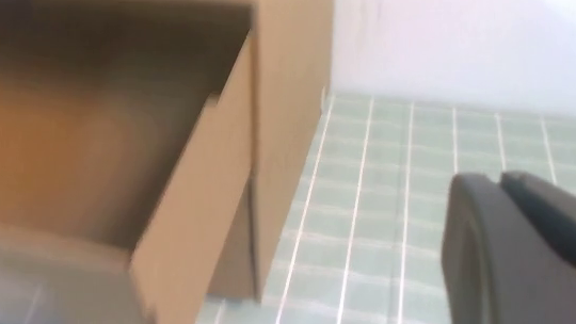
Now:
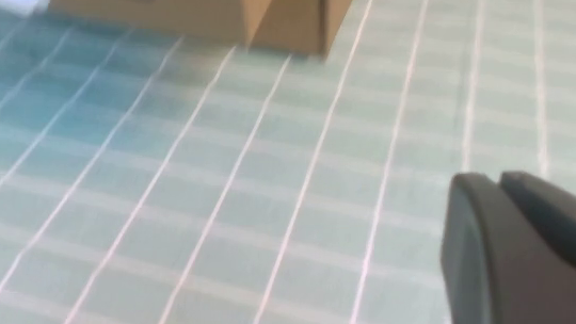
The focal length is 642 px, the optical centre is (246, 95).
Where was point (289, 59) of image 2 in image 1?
[224, 305]
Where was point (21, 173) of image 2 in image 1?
out of view
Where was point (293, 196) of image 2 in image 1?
out of view
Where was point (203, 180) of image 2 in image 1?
out of view
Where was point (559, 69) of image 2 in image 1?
hidden
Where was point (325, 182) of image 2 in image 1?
out of view
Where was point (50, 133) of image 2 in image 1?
out of view
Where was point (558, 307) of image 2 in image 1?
on the gripper
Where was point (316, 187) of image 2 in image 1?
out of view
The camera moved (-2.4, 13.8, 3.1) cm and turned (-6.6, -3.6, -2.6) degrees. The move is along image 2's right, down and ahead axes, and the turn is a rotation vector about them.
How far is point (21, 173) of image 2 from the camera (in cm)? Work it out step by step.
Match in image 1: out of view, so can't triangulate
Estimated depth ≈ 43.3 cm
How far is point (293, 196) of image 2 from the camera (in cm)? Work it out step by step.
Match in image 1: out of view, so can't triangulate
Estimated depth ≈ 40.7 cm
